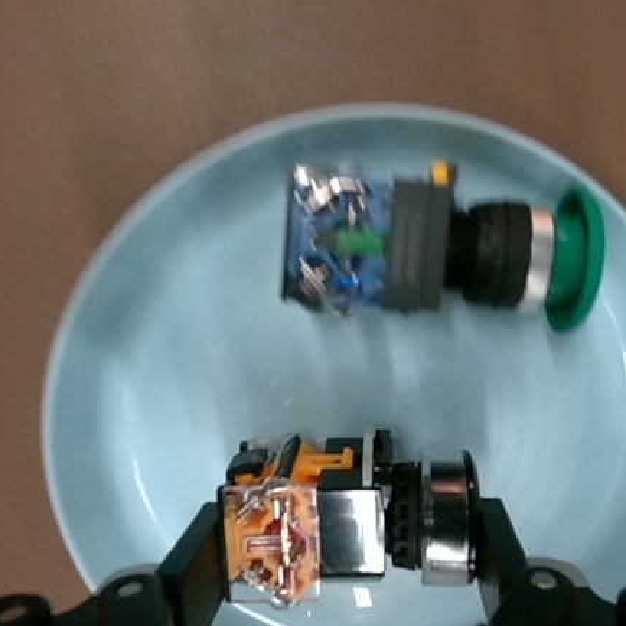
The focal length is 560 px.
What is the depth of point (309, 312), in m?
0.167
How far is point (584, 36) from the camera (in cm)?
16.1
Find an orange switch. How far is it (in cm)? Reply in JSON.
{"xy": [342, 515], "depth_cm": 14.2}
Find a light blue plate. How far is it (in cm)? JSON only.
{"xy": [140, 393], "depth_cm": 16.7}
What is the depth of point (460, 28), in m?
0.159
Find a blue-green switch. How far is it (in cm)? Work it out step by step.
Pixel: (421, 241)
Edges: (287, 227), (603, 254)
Size in pixels = √((603 − 287)² + (254 − 227)²) = 317 px
Physical size ≈ 7.8 cm
Depth = focal length × physical size ÷ size in pixels = 560 × 7.8 ÷ 317 = 13.8 cm
